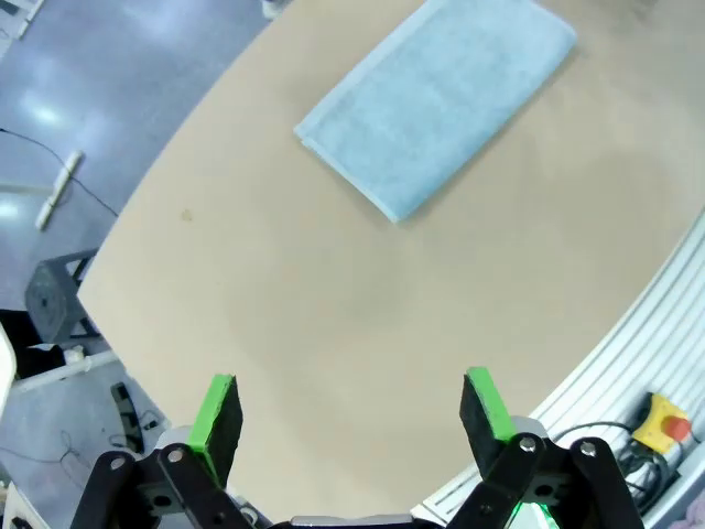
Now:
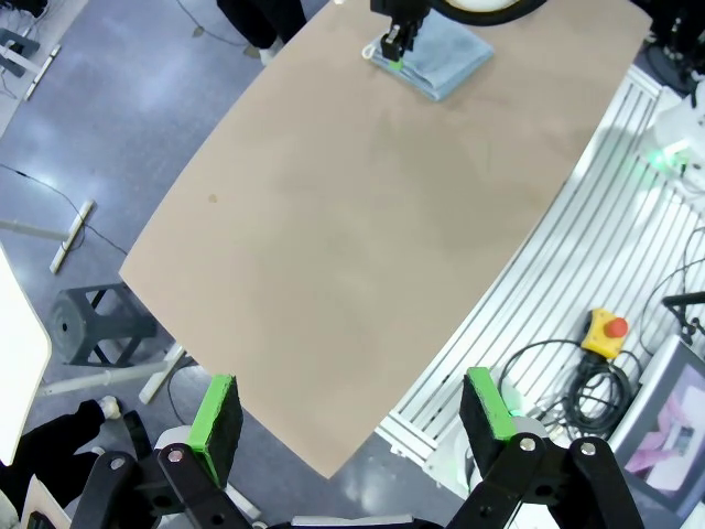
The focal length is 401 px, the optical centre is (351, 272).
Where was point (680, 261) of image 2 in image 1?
out of view
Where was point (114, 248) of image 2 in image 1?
[102, 206]
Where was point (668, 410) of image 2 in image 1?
[696, 503]
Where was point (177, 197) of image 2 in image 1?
[142, 207]
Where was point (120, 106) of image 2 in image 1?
[115, 46]
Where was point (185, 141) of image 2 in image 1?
[183, 88]
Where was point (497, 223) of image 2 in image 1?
[583, 305]
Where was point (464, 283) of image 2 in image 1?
[525, 382]
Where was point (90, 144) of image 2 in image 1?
[81, 88]
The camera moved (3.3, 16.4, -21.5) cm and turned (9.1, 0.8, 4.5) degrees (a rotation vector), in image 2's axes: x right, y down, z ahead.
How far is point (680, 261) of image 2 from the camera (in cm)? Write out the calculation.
Match in image 1: out of view, so can't triangulate
Estimated depth ≈ 67.1 cm
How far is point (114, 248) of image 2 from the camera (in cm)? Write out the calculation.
Match in image 1: (102, 206)
Lens distortion: too large to triangulate
Estimated depth ≈ 181.8 cm
